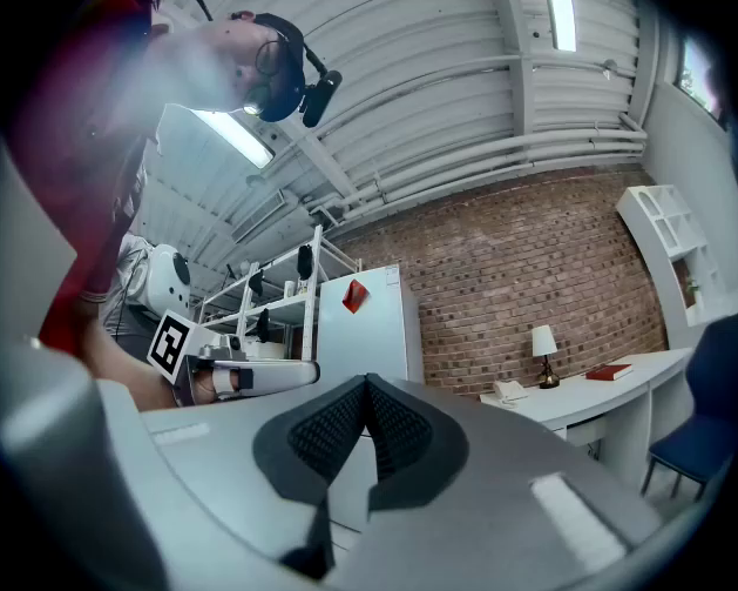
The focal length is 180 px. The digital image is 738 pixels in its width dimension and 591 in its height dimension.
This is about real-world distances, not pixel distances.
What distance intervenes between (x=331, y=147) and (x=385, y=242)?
1115 millimetres

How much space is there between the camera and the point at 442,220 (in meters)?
1.555

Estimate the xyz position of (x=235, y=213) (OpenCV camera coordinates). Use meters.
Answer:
(-1.955, -1.188, 2.097)

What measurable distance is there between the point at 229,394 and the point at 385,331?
74.7cm

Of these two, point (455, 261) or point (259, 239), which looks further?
point (259, 239)

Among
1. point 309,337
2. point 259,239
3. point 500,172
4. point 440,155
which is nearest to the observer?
point 309,337

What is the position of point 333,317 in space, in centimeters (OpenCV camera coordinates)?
(-20.2, 12.9, 100.7)

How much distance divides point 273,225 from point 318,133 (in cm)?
120.9

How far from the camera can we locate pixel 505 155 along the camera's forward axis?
109.5 cm

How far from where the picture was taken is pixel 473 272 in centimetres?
129.6

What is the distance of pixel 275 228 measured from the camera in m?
2.064

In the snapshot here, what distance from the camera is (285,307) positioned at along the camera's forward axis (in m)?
1.235

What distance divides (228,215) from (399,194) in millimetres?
2457

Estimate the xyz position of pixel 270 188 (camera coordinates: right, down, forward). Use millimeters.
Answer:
(-1210, -1301, 1816)

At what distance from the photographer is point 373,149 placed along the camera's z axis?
1.471m

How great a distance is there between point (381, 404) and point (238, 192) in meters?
2.738

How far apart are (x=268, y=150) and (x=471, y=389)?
237.9cm

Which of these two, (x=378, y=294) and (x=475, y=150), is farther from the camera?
(x=475, y=150)

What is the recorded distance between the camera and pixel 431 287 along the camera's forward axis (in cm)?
143.4

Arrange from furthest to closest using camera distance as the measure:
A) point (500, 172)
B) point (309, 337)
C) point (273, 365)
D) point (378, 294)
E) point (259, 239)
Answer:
point (259, 239) > point (500, 172) > point (309, 337) > point (378, 294) > point (273, 365)

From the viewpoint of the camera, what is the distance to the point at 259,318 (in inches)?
49.41

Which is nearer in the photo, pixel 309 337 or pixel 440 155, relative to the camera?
pixel 309 337

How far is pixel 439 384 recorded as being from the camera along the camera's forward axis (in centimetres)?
117.8
